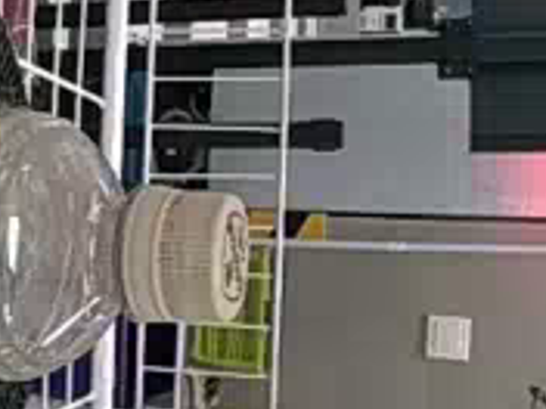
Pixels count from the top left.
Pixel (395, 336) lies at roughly 1.95 metres from the camera.
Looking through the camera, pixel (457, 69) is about 1.25 metres away.
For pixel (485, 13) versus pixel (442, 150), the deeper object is pixel (442, 150).
